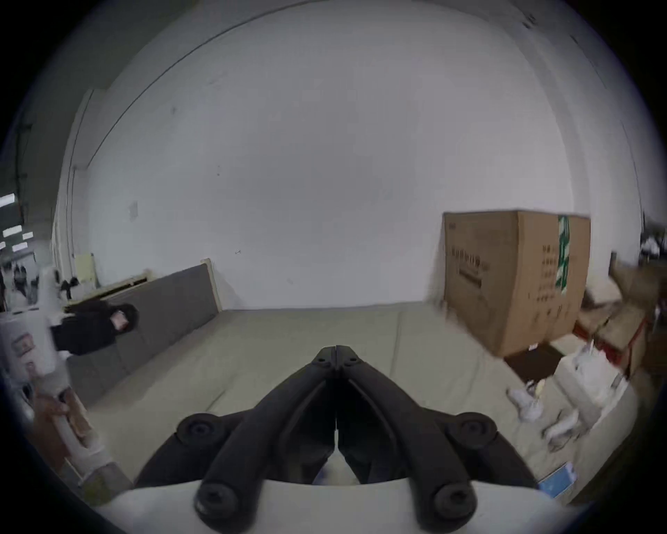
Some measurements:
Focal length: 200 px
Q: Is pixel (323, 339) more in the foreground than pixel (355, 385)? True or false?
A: False
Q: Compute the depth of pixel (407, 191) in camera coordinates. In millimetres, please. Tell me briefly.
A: The estimated depth of pixel (407, 191) from the camera is 984 millimetres.
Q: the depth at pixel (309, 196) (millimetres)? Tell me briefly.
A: Pixel (309, 196) has a depth from the camera of 1061 millimetres.
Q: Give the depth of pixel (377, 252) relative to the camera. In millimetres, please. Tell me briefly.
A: Relative to the camera, pixel (377, 252) sits at a depth of 1082 millimetres.
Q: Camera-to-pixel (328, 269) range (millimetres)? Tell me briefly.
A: The camera is separated from pixel (328, 269) by 1136 millimetres.
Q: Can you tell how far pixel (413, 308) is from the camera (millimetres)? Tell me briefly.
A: Pixel (413, 308) lies at roughly 1010 millimetres from the camera.
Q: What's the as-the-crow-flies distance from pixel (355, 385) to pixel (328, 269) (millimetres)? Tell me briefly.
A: Straight-line distance, pixel (355, 385) to pixel (328, 269): 1063 millimetres.
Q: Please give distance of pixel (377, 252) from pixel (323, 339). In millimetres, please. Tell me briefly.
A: distance from pixel (377, 252) to pixel (323, 339) is roughly 553 millimetres
